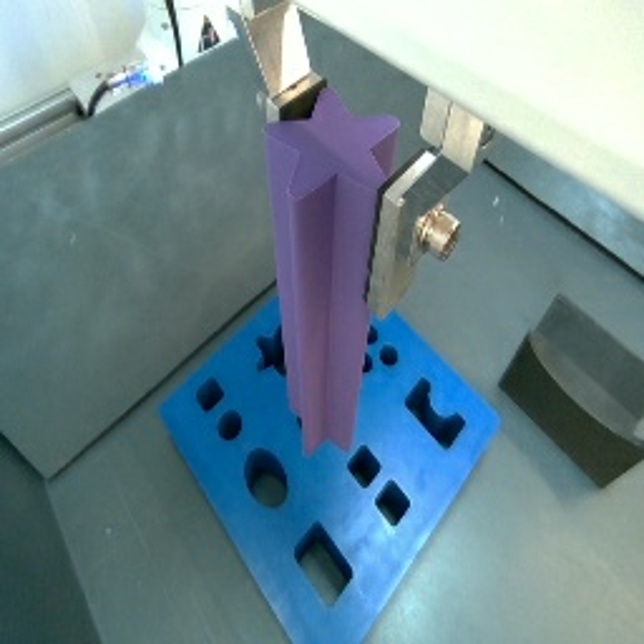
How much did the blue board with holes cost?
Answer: Can't tell from the photo.
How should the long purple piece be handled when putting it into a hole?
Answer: Keep it upright and turn it until its points line up with the matching hole before lowering it gently.
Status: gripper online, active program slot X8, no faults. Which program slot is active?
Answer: X8
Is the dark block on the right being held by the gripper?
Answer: No, it isn't.
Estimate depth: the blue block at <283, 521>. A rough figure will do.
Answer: 0.32 m
